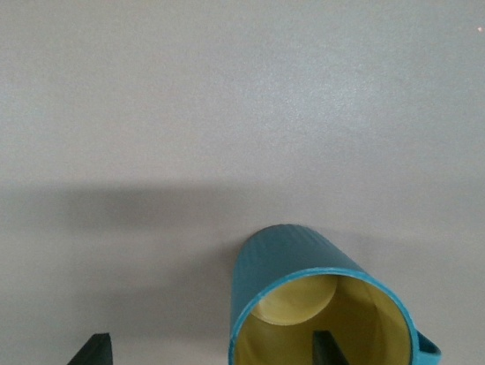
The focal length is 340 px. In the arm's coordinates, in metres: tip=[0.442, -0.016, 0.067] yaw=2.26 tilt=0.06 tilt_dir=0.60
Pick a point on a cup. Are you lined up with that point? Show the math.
Cup: at (266, 358)
Where the gripper would land: (218, 281)
Offset right in the image: about 0.028 m
Offset up in the image: about -0.029 m
Image right, in the arm's axes = (cos(yaw), sin(yaw)) = (cos(2.26), sin(2.26)) = (-0.636, 0.772)
Image up, in the arm's axes = (-sin(yaw), cos(yaw)) = (-0.772, -0.636)
Move = offset right * image right + offset up * image up = 0.028 * (-0.636, 0.772) + (-0.029) * (-0.772, -0.636) = (0.005, 0.040) m
New position = tip + move = (0.442, -0.016) + (0.005, 0.040) = (0.447, 0.024) m
Distance to move = sqrt(0.005^2 + 0.040^2) = 0.040 m
Lined up (within 0.02 m)? 0.040 >= 0.02, so no
